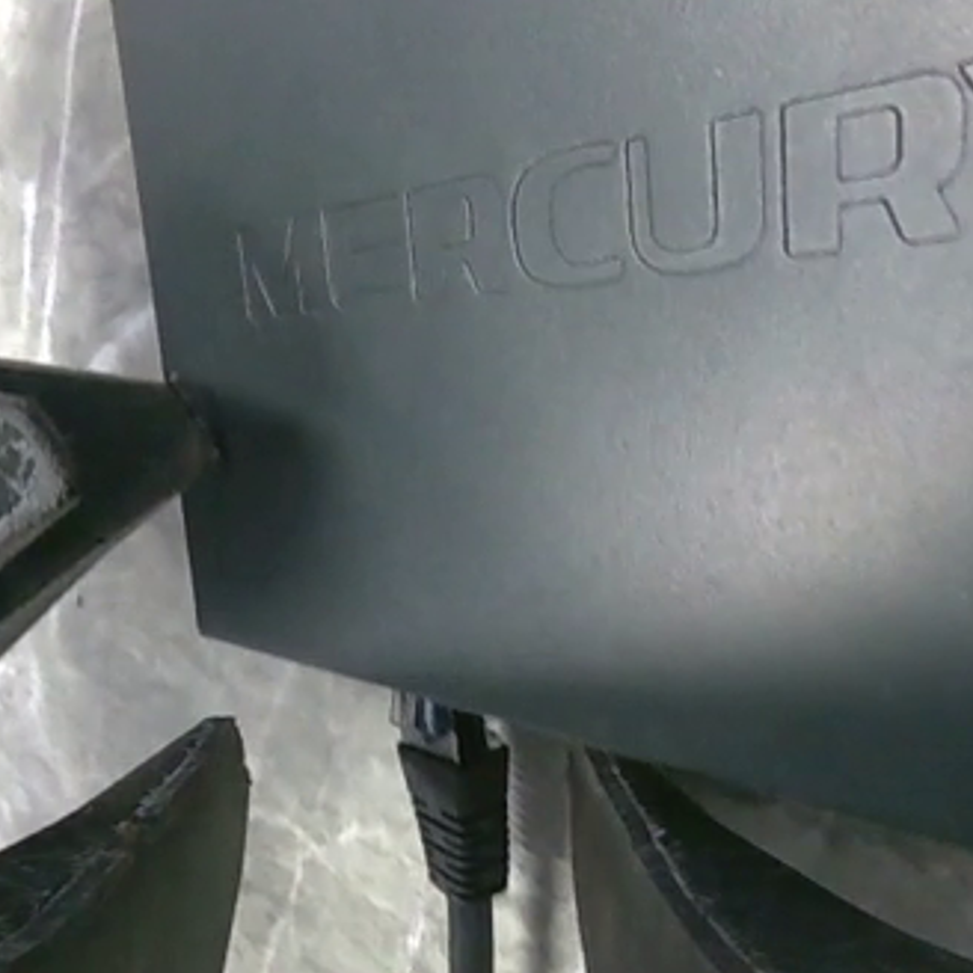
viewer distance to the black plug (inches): 6
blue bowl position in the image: not visible
